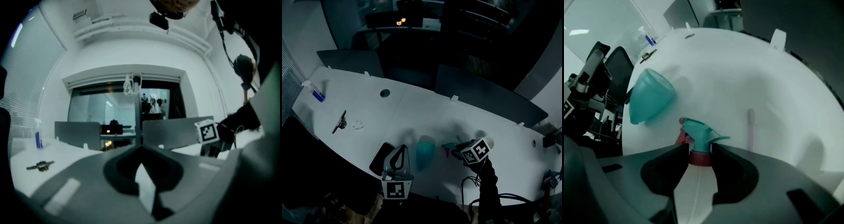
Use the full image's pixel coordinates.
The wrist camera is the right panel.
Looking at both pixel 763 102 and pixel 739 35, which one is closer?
pixel 763 102

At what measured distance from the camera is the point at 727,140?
0.118 meters

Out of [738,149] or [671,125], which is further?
[671,125]

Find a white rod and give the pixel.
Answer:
(751, 118)

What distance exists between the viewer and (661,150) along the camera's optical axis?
0.231ft

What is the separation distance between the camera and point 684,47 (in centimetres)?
28.7

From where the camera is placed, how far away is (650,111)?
0.149 meters

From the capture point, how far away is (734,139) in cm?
11.5

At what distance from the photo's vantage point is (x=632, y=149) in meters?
0.169

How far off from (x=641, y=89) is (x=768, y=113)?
0.221m

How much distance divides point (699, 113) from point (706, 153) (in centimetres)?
7.3

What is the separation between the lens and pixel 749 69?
0.148m

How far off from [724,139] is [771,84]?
0.137 m

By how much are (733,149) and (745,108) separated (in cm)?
7.8

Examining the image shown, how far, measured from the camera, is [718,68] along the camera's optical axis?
6.88 inches

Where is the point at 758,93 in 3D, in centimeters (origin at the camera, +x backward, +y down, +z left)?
(-12.6, -3.1, -9.8)

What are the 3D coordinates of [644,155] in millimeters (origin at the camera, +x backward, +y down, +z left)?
(-54, 38, 50)
